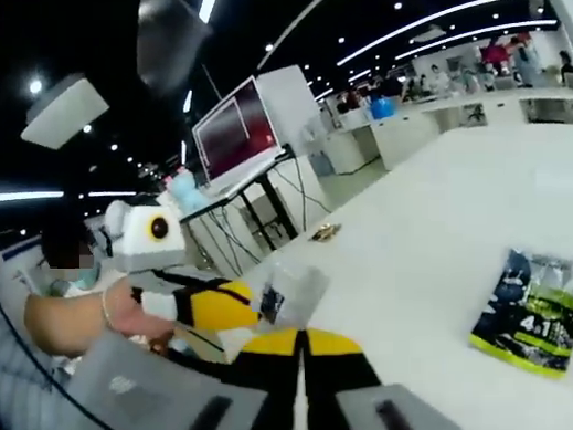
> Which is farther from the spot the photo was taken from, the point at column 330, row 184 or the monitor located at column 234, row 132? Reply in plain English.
Given the point at column 330, row 184 and the monitor located at column 234, row 132, the farther one from the lens is the point at column 330, row 184.
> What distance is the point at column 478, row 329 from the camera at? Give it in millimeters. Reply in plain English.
From the viewpoint of this photo, the point at column 478, row 329 is 140mm away.
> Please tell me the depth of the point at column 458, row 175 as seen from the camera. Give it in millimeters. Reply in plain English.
The point at column 458, row 175 lies at roughly 431mm from the camera.
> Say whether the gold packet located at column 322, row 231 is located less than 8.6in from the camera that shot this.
No.
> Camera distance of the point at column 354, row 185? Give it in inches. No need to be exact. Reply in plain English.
The distance from the camera to the point at column 354, row 185 is 122in.
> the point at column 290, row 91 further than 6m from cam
No.
